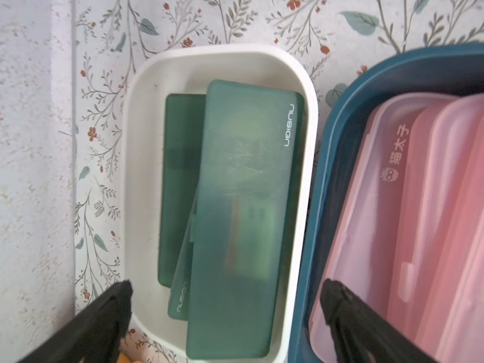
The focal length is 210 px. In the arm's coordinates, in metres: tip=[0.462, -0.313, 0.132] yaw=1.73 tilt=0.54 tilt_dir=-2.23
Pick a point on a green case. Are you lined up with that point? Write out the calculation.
Green case: pixel (185, 106)
Going straight down, the gripper lands at: (261, 246)
Gap right in the picture ≈ -0.076 m
Gap up in the picture ≈ 0.100 m
Picture right, in the arm's axes = (cos(yaw), sin(yaw)) = (cos(1.73), sin(1.73)) = (-0.159, 0.987)
Picture up, in the arm's axes = (-sin(yaw), cos(yaw)) = (-0.987, -0.159)
Move = gap right × picture right + gap up × picture up = -0.076 × (-0.159, 0.987) + 0.100 × (-0.987, -0.159) = (-0.087, -0.091) m
New position = tip + move = (0.462, -0.313) + (-0.087, -0.091) = (0.375, -0.404) m
Distance to move = √((-0.087)² + (-0.091)²) = 0.126 m
Lined up (within 0.02 m)? 0.126 ≥ 0.02, so no
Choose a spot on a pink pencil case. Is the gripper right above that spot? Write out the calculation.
Pink pencil case: pixel (444, 313)
Going straight down, the gripper lands at: (261, 246)
Gap right in the picture ≈ 0.106 m
Gap up in the picture ≈ -0.027 m
Picture right, in the arm's axes = (cos(yaw), sin(yaw)) = (cos(1.73), sin(1.73)) = (-0.159, 0.987)
Picture up, in the arm's axes = (-sin(yaw), cos(yaw)) = (-0.987, -0.159)
Move = gap right × picture right + gap up × picture up = 0.106 × (-0.159, 0.987) + (-0.027) × (-0.987, -0.159) = (0.010, 0.109) m
New position = tip + move = (0.462, -0.313) + (0.010, 0.109) = (0.472, -0.204) m
Distance to move = √(0.010² + 0.109²) = 0.109 m
Lined up (within 0.02 m)? 0.109 ≥ 0.02, so no
